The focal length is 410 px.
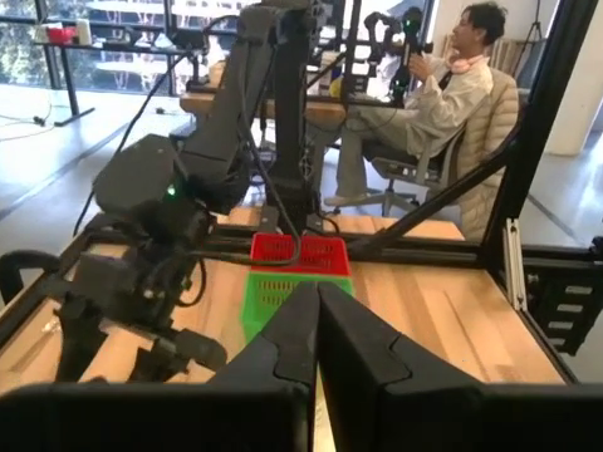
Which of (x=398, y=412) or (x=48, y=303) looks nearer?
(x=398, y=412)

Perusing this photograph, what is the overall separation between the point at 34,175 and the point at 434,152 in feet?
9.052

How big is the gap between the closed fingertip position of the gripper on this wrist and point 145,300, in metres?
0.272

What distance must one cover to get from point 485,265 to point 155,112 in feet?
13.254

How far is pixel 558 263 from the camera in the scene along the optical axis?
752 mm

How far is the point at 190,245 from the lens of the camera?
37.7 cm

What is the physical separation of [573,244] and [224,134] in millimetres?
2791

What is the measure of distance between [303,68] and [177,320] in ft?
1.291

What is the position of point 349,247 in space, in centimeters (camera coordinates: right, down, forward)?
(8.6, 4.0, 74.0)

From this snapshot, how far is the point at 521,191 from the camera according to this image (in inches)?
26.55

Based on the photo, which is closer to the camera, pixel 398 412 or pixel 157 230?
pixel 398 412

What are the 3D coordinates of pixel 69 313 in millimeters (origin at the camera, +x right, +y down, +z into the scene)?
(-201, 76, 342)

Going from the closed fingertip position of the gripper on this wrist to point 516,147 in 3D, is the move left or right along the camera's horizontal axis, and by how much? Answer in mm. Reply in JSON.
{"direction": "right", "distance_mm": 327}

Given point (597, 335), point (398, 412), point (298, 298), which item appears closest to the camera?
point (398, 412)

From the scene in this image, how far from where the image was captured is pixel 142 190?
1.045 feet

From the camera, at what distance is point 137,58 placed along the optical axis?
4.066 m

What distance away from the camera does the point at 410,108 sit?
2056mm

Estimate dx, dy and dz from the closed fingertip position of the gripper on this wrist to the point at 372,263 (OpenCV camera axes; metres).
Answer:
(0.122, 0.047, 0.632)

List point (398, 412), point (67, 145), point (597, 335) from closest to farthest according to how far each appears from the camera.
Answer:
point (398, 412)
point (597, 335)
point (67, 145)

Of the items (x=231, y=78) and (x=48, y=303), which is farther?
(x=48, y=303)

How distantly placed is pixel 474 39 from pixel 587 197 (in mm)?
2084

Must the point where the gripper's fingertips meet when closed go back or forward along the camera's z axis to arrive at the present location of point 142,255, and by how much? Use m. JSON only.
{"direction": "forward", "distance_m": 0.243}

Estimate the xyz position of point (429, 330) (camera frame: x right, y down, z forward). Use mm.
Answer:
(183, 151, 593)

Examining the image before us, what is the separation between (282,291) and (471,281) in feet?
1.132

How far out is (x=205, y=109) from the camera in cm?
185.1

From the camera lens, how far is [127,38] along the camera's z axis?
3.798 metres

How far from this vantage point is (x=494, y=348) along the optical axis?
1.881ft
